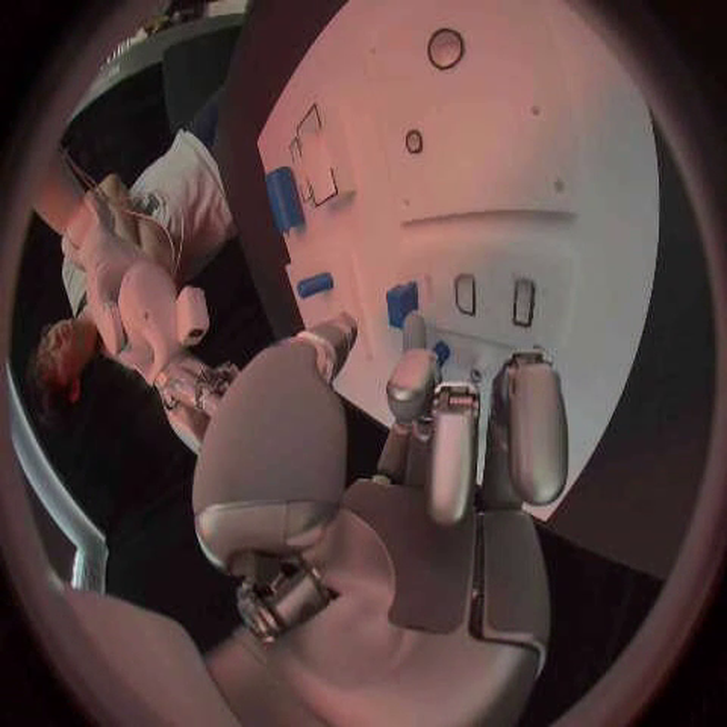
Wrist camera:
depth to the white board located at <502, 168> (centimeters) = 7.5
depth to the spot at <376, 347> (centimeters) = 21.2
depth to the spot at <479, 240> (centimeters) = 10.3
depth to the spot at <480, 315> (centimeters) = 12.3
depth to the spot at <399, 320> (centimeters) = 14.0
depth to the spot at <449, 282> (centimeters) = 12.9
